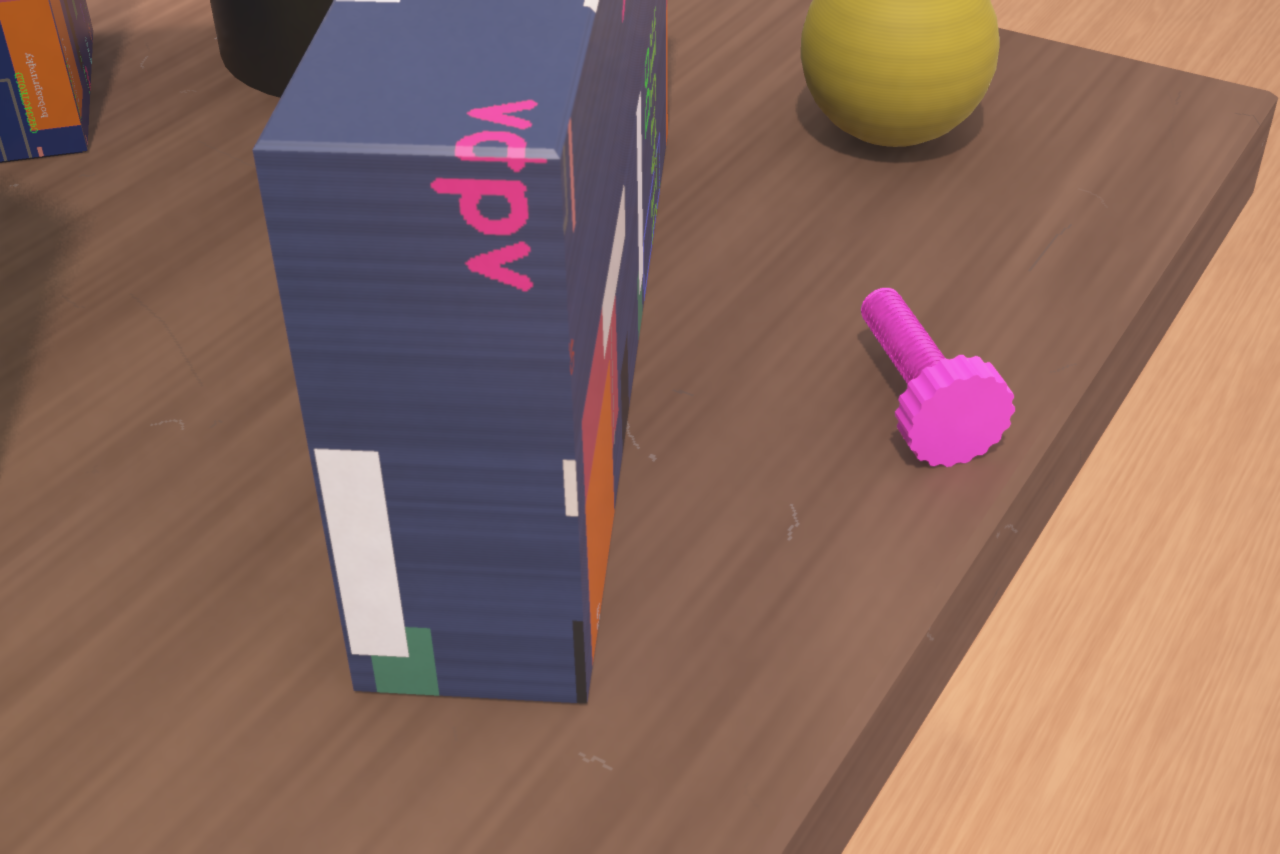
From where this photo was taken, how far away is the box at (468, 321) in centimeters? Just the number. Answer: 19.0
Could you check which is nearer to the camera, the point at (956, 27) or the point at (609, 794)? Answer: point at (609, 794)
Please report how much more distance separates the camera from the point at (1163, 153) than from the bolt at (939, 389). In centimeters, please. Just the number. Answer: 9.4
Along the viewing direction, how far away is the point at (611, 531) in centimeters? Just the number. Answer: 25.9
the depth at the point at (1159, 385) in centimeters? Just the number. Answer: 142.1
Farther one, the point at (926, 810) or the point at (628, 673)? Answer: point at (926, 810)
